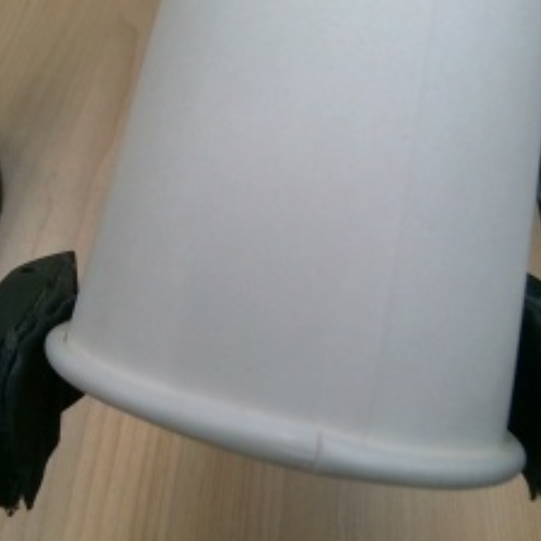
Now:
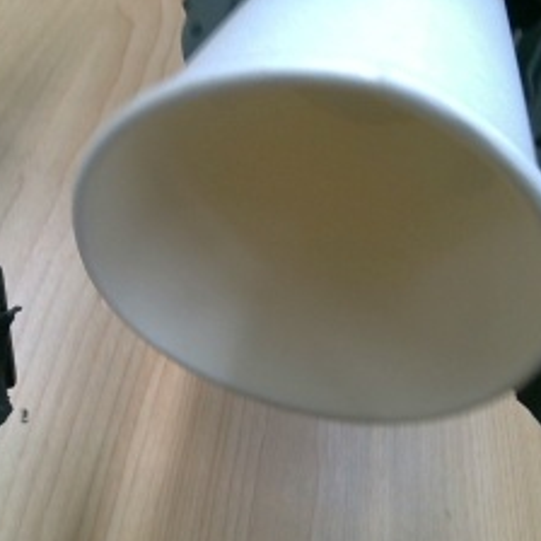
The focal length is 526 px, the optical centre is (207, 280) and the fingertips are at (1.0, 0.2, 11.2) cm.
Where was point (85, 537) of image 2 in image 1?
[141, 524]
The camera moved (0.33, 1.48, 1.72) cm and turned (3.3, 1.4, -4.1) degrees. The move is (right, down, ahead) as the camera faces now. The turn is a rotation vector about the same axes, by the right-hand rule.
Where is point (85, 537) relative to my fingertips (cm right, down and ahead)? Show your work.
Same point in image 1: (141, 524)
Lens distortion: small
Without the rotation = (141, 524) rotated by (-3.3, -1.4, 4.1) degrees = (107, 557)
Parallax in x = 107 − 85 = 22 px
Pixels from centre = 107 − 207 = -100 px
Depth = (focal length × move right − pixels from centre × move ahead) ÷ parallax = (526 × 0.33 − (-100) × 1.72) ÷ 22 = (173.58 − (-172)) ÷ 22 = 345.58 ÷ 22 = 15.7 cm
Right of the camera = (x − centre x) × depth ÷ focal length = (85 − 207) × 15.7 ÷ 526 = -3.6 cm
Down from the camera = (y − centre y) × depth ÷ focal length = (537 − 280) × 15.7 ÷ 526 = 7.7 cm
Offset = (right, down, depth) − fingertips = (-3.6, 7.7, 15.7) − (1.0, 0.2, 11.2) = (-4.6, 7.5, 4.5) cm
Would closing now pinch that exact spot? no
